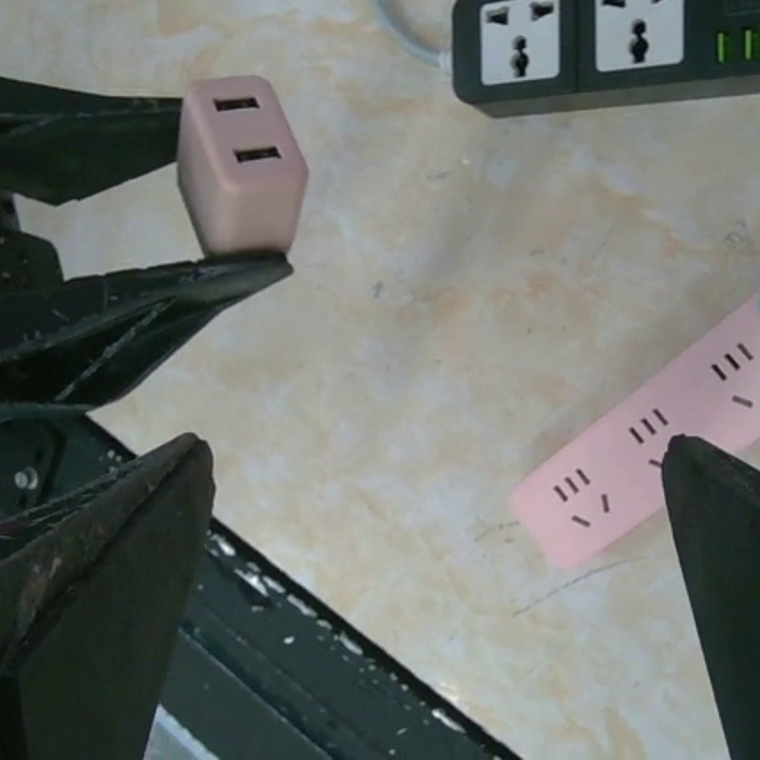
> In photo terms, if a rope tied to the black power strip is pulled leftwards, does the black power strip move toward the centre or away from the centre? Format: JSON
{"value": "toward the centre"}
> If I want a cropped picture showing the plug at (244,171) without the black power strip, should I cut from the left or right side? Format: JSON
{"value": "right"}
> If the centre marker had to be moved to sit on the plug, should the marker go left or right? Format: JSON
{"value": "left"}
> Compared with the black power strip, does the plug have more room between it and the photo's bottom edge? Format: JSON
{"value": "no"}
